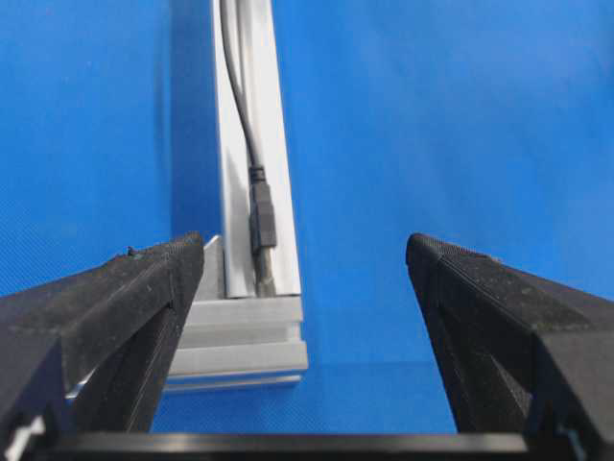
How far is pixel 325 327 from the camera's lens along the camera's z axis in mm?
273

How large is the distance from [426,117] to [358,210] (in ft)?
0.247

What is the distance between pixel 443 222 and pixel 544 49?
0.497 ft

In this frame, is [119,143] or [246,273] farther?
[119,143]

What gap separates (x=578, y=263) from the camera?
0.311m

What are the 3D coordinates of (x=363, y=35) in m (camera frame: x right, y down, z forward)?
(0.039, -0.112, 0.358)

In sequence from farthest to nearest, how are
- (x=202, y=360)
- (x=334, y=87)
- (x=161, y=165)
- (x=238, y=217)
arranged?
(x=334, y=87) → (x=161, y=165) → (x=238, y=217) → (x=202, y=360)

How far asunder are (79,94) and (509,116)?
23.5cm

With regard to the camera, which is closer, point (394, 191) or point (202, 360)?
point (202, 360)

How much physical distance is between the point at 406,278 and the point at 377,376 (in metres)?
0.051

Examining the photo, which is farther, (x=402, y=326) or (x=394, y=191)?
(x=394, y=191)

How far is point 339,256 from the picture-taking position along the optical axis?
29.0cm

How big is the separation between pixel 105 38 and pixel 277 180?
135mm

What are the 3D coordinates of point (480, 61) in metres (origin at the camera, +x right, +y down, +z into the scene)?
(0.110, -0.098, 0.365)

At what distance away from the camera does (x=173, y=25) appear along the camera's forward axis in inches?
13.29

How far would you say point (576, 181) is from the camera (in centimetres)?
33.5

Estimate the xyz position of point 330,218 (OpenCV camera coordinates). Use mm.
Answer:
(17, -4, 299)

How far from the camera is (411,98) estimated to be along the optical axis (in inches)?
13.50

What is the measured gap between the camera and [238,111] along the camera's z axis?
28.3 cm

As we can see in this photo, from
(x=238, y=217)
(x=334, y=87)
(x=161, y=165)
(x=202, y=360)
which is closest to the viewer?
(x=202, y=360)

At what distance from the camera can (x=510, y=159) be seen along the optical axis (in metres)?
0.335

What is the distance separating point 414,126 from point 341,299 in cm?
11.2

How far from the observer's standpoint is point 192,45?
1.093 feet
